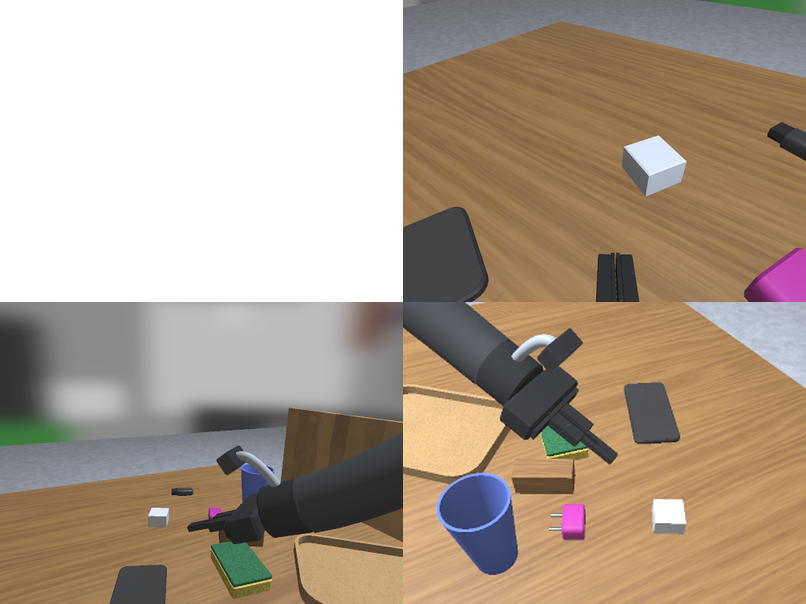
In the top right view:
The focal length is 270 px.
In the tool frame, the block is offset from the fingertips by 3.0 centimeters to the right, 2.7 centimeters up and 7.6 centimeters forward.
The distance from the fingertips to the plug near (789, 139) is 20.8 centimeters.
